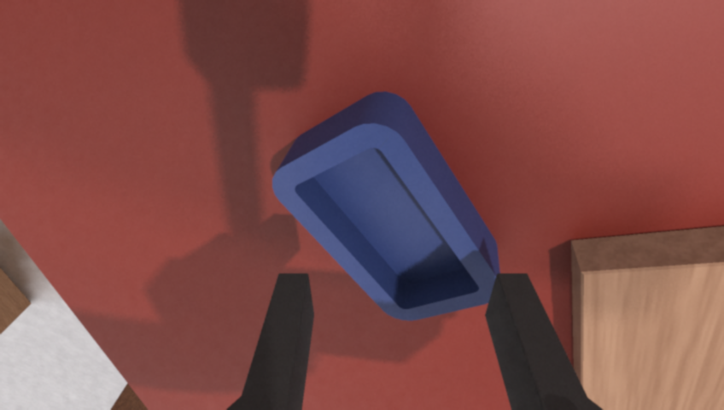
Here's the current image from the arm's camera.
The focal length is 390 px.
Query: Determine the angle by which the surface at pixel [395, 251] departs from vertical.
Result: 90°
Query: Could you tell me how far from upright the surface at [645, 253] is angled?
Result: 0°
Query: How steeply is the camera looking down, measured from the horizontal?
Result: 49°
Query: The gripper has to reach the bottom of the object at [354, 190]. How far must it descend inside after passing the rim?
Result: 0.014 m
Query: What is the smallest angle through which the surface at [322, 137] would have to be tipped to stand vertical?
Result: 0°
